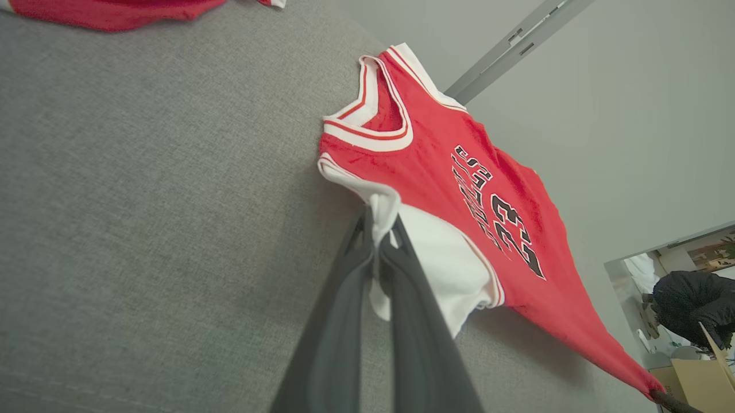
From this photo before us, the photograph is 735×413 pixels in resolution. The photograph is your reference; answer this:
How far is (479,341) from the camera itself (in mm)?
242

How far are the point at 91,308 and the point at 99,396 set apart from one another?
0.038 m

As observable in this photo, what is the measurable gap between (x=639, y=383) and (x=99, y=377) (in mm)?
449

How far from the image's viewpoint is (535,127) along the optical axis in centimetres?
81.4

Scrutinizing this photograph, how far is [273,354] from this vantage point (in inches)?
6.06

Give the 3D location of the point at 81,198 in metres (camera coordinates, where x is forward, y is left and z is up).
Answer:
(0.128, 0.136, 0.000)

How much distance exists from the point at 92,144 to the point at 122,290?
0.076m

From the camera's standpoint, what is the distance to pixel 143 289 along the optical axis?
0.431 feet

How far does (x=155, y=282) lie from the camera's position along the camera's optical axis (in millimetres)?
135

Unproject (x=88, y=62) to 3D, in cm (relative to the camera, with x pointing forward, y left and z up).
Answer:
(15.0, 15.7, 7.7)

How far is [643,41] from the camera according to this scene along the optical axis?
616mm

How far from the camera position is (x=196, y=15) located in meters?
0.200

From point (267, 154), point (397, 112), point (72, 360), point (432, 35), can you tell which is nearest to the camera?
point (72, 360)

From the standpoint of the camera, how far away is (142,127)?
15.4 cm

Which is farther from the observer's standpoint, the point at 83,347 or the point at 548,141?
the point at 548,141

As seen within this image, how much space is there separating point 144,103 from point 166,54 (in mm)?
45

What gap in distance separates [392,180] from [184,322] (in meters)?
0.168

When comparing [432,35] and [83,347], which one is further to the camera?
[432,35]

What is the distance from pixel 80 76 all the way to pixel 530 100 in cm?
88.8

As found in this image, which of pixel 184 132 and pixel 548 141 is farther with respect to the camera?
pixel 548 141

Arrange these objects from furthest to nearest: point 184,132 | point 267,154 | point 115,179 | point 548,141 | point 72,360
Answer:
point 548,141 → point 267,154 → point 184,132 → point 115,179 → point 72,360

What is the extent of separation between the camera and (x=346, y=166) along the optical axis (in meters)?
0.218

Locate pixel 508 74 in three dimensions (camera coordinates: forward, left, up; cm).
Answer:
(71.9, -36.9, 32.1)
